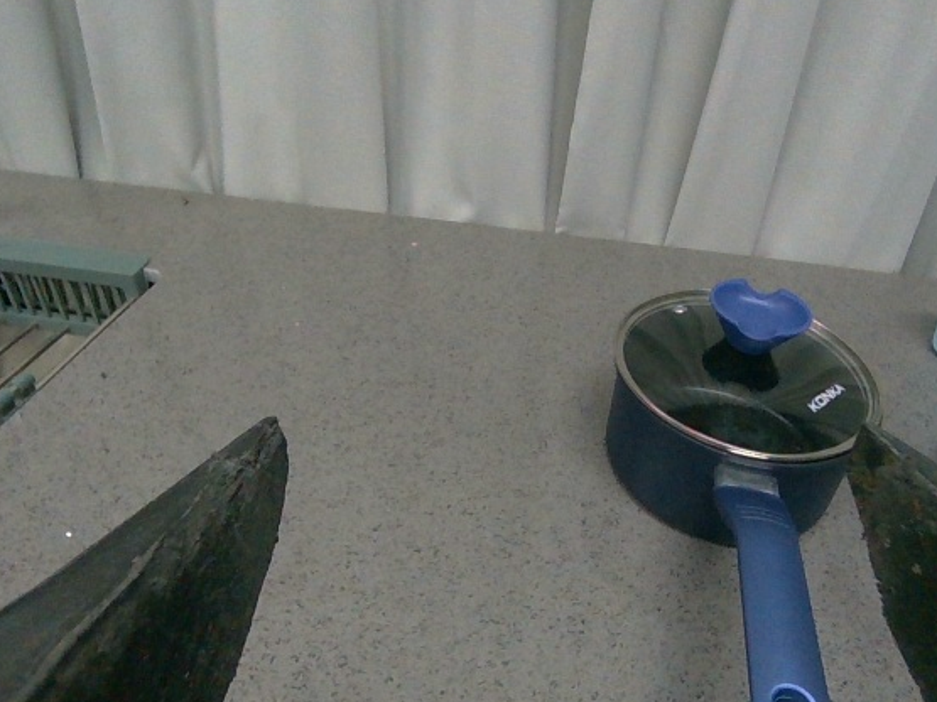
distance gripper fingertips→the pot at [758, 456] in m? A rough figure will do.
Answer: approximately 0.30 metres
